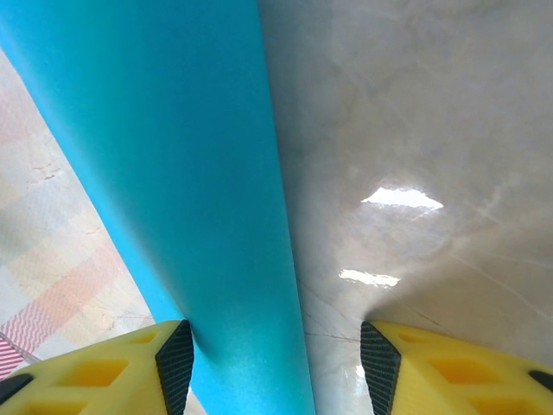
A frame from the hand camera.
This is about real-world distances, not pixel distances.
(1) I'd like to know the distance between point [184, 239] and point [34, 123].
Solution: Looks like 3.0 inches.
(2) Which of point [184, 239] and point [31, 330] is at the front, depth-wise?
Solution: Point [184, 239] sits closer.
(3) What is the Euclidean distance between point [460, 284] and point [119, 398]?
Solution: Roughly 2.6 inches in a straight line.
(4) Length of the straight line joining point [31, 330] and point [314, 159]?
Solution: Around 17.7 inches, point to point.
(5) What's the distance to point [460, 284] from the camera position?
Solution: 2.7 inches or so.
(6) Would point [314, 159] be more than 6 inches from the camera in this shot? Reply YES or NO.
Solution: NO
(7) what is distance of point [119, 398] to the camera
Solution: Roughly 2.2 inches from the viewpoint.
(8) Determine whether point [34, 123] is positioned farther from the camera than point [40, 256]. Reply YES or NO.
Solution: NO
